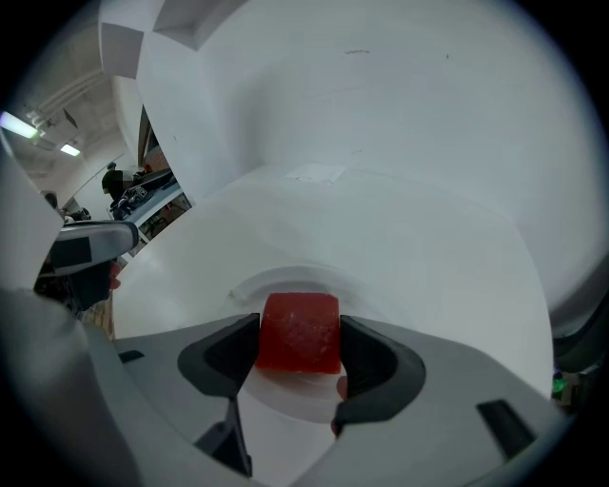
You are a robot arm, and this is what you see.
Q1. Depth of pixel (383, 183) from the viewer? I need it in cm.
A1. The camera is 27.7 cm from pixel (383, 183).

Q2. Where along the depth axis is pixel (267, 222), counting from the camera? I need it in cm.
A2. Close to 24.6 cm.

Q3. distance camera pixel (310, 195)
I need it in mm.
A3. Estimated at 284 mm.

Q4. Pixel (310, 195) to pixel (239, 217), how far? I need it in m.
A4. Somewhere around 0.150 m.

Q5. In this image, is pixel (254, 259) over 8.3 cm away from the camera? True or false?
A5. True.

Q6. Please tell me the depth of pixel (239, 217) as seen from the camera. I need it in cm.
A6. Close to 27.0 cm.

